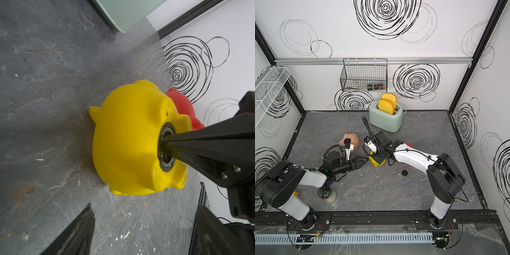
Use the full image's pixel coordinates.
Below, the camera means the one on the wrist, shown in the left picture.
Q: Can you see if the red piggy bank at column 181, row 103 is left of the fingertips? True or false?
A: False.
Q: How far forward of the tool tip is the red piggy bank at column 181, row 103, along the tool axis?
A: About 8.1 inches along the axis.
